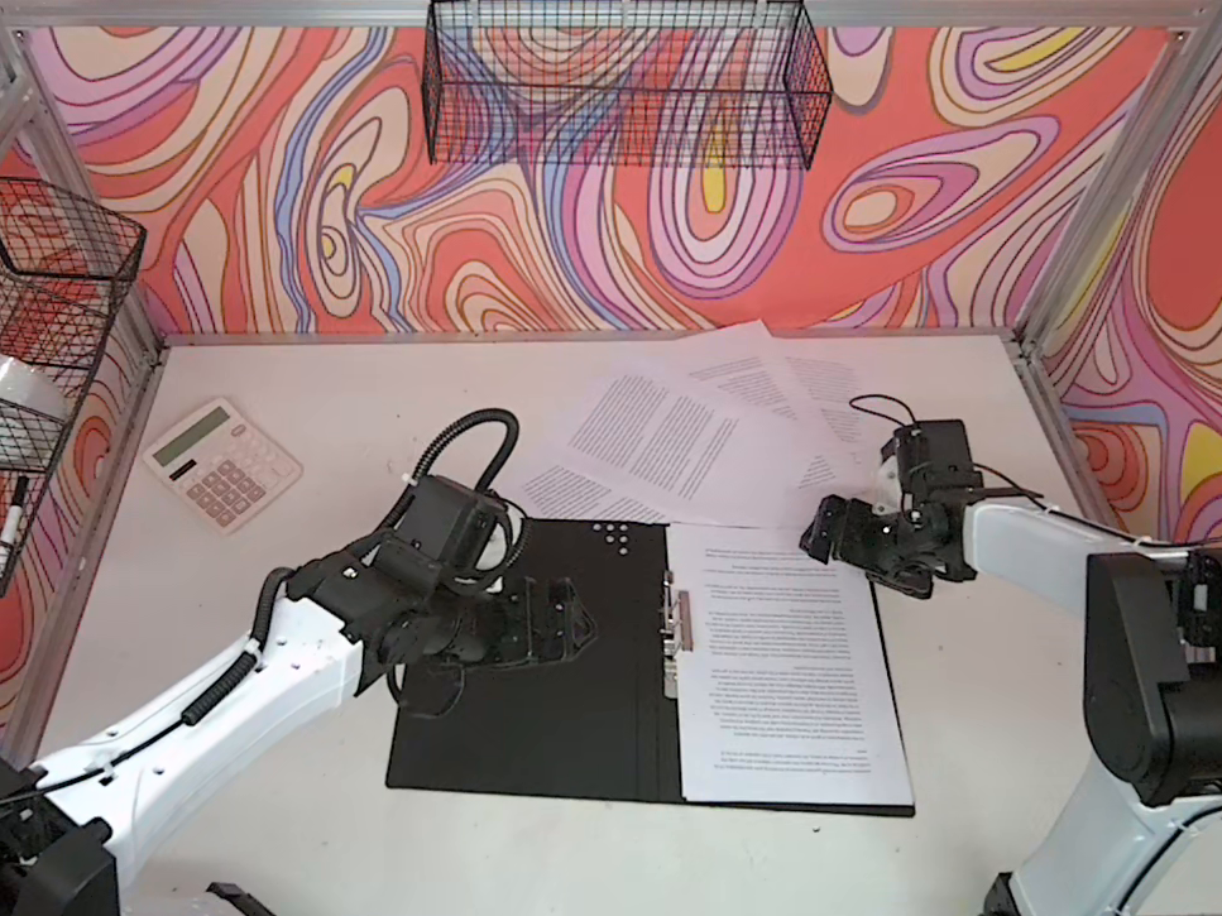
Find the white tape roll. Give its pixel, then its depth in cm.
(0, 385), 75.0 cm
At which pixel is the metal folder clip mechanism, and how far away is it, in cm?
(677, 603), 96.8 cm
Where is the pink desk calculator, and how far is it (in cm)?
(217, 458), 107.9 cm
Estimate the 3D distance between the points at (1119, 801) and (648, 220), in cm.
80.1
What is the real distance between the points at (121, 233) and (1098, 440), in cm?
113.7
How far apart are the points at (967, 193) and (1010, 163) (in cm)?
5.6
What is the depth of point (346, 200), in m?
1.117
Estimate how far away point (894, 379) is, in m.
1.215
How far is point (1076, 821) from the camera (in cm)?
59.8
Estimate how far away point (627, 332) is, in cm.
127.8
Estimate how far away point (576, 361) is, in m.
1.273
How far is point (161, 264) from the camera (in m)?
1.173
